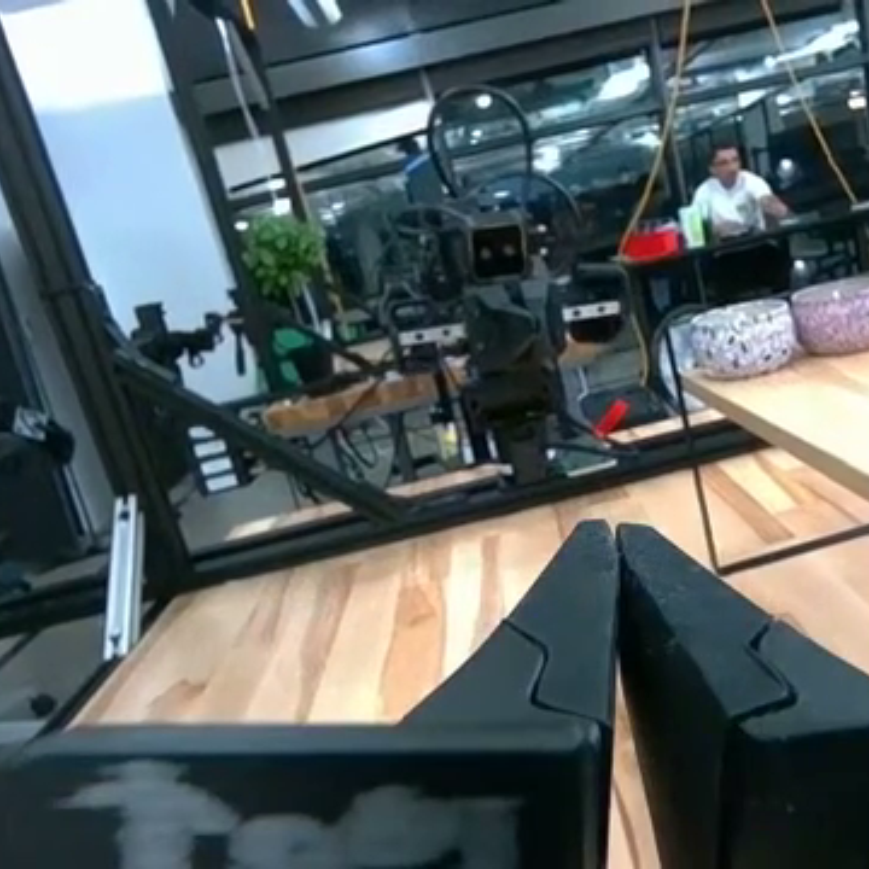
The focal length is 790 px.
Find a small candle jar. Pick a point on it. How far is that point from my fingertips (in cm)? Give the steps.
Where the fingertips would meet: at (629, 568), depth ≈ 10.9 cm
Small candle jar: at (742, 334), depth ≈ 47.5 cm
Forward = object depth − fingertip depth = 47.5 − 10.9 = 36.6 cm
Right of the fingertips ≈ 10.4 cm
Down from the fingertips ≈ -7.9 cm
Total distance = √(forward² + right² + down²) = √(36.6² + 10.4² + (-7.9)²) = 38.9 cm
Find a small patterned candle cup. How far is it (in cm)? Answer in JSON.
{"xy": [843, 310], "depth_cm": 46.7}
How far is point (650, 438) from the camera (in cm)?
85.6
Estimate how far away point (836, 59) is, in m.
3.931
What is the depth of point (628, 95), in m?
3.848
